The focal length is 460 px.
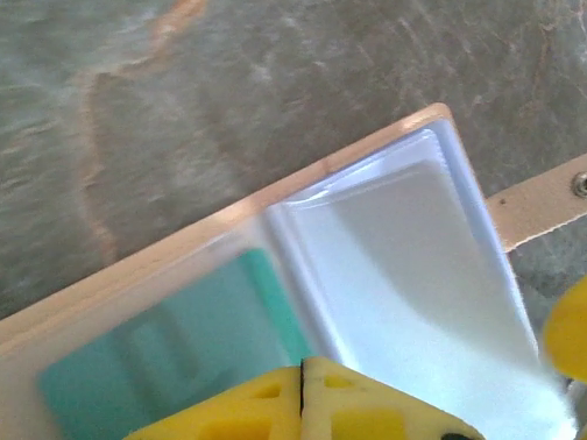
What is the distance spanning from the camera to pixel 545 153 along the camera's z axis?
0.672 ft

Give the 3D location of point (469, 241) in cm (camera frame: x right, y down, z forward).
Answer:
(6.1, 0.7, 15.6)

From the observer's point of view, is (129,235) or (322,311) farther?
(322,311)

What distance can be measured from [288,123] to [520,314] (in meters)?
0.112

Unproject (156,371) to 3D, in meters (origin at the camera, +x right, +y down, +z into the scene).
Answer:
(-0.028, 0.032, 0.096)

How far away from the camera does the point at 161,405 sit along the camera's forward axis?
94 millimetres

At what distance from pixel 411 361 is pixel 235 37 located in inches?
4.22

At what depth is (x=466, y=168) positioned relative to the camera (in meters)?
0.159

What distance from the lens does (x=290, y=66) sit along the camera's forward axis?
0.434ft

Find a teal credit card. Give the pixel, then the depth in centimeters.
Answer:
(160, 371), 9.6 centimeters

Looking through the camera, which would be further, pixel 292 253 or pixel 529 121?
pixel 529 121

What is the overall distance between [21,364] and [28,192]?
1.30 inches

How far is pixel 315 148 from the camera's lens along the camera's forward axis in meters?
0.133

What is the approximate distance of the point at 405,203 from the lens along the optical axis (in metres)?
0.144

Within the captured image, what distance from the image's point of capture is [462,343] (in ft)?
0.496

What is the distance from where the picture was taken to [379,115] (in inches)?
5.87

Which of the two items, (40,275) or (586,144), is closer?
(40,275)

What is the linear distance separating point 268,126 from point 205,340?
0.058 metres
